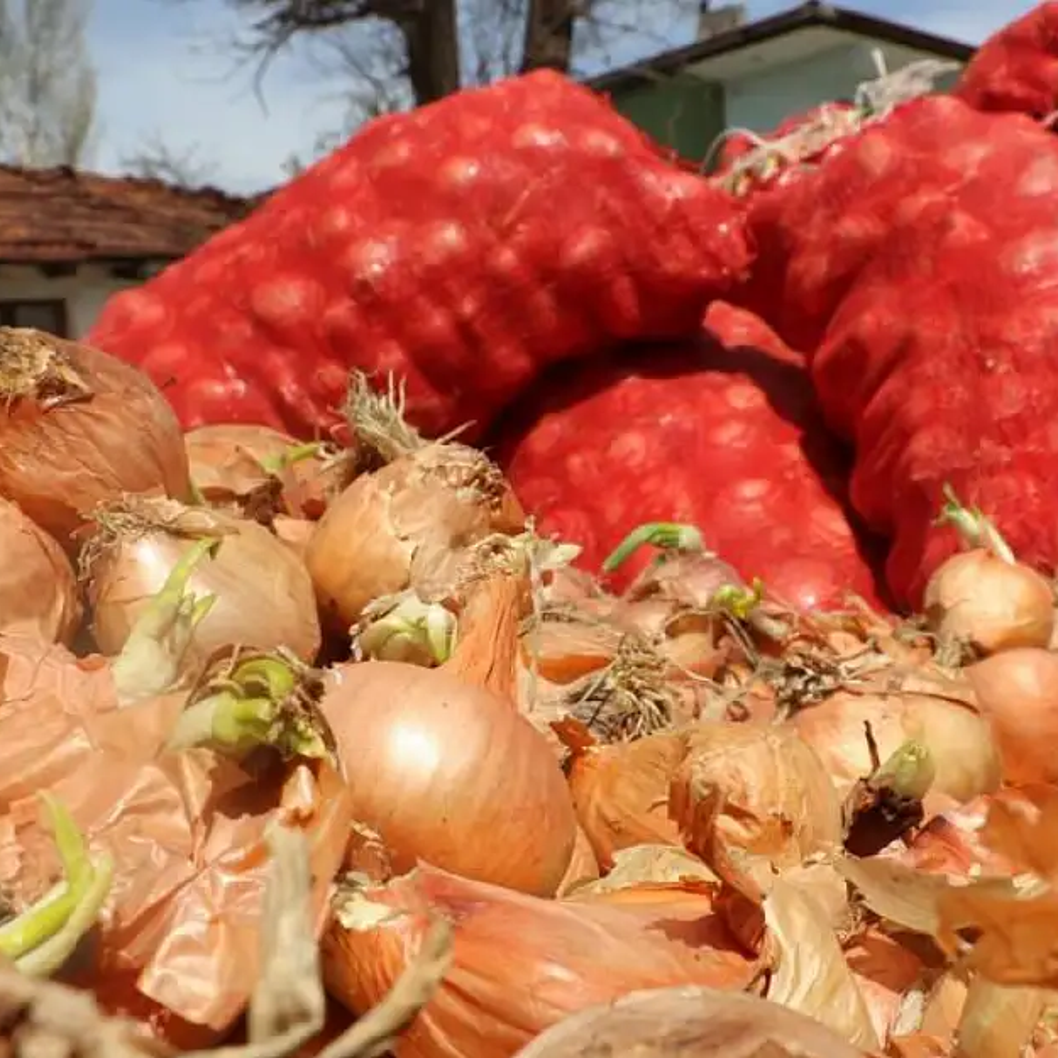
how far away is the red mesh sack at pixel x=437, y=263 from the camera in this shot 214.1 cm
